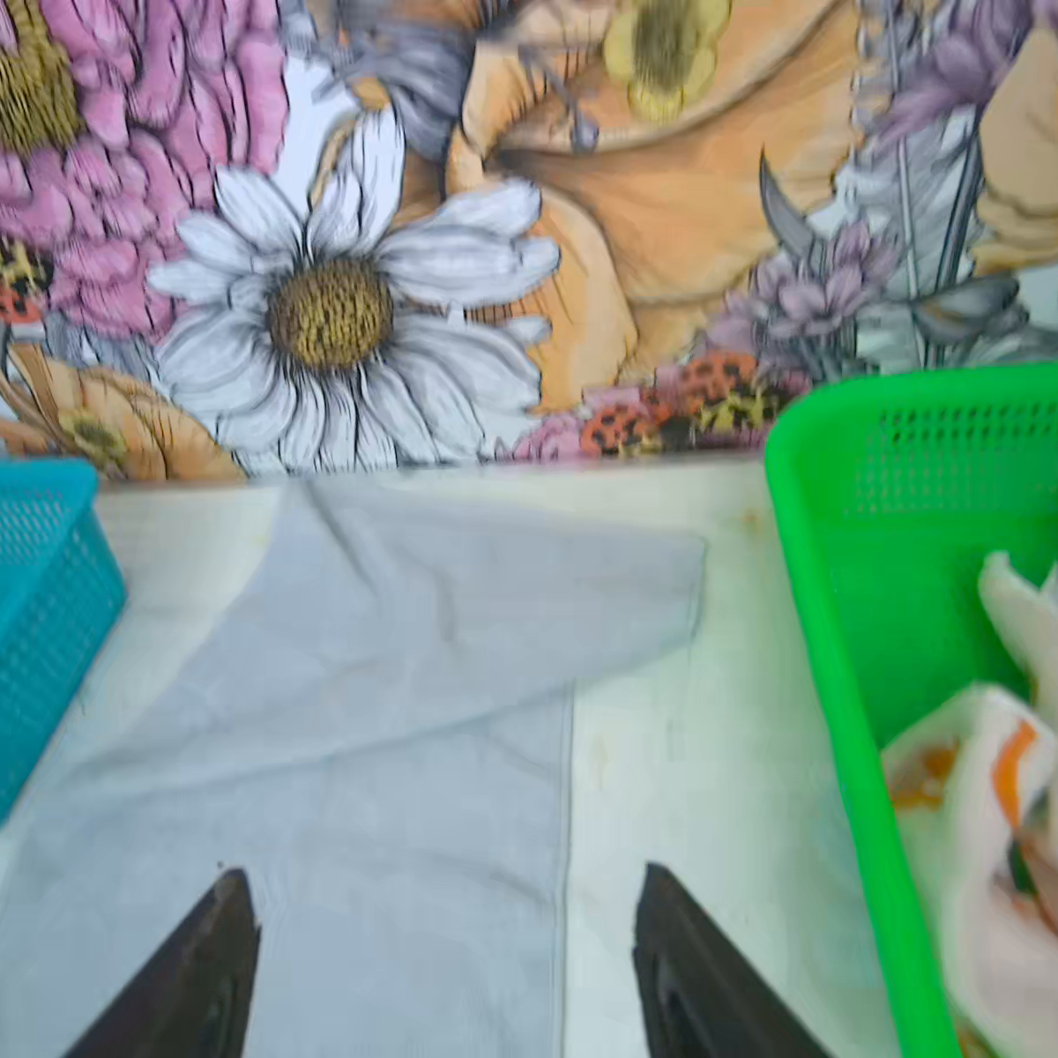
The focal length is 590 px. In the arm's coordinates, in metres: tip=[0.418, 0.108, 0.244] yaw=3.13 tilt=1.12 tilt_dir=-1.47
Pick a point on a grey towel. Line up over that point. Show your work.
Grey towel: at (346, 758)
Where the gripper would land: (547, 985)
Offset right in the image: about -0.113 m
Offset up in the image: about 0.113 m
Image right, in the arm's axes = (cos(yaw), sin(yaw)) = (cos(3.13), sin(3.13)) = (-1.000, 0.012)
Image up, in the arm's axes = (-sin(yaw), cos(yaw)) = (-0.012, -1.000)
Move = offset right * image right + offset up * image up = -0.113 * (-1.000, 0.012) + 0.113 * (-0.012, -1.000) = (0.112, -0.114) m
New position = tip + move = (0.418, 0.108) + (0.112, -0.114) = (0.530, -0.006) m
Distance to move = sqrt(0.112^2 + (-0.114)^2) = 0.160 m
Lined up already (within 0.02 m)? 0.160 >= 0.02, so no
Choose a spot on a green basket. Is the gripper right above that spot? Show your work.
Green basket: at (922, 472)
Where the gripper would land: (547, 985)
Offset right in the image: about 0.254 m
Offset up in the image: about 0.237 m
Image right, in the arm's axes = (cos(yaw), sin(yaw)) = (cos(3.13), sin(3.13)) = (-1.000, 0.012)
Image up, in the arm's axes = (-sin(yaw), cos(yaw)) = (-0.012, -1.000)
Move = offset right * image right + offset up * image up = 0.254 * (-1.000, 0.012) + 0.237 * (-0.012, -1.000) = (-0.257, -0.234) m
New position = tip + move = (0.418, 0.108) + (-0.257, -0.234) = (0.161, -0.126) m
Distance to move = sqrt((-0.257)^2 + (-0.234)^2) = 0.348 m
Lined up (within 0.02 m)? 0.348 >= 0.02, so no
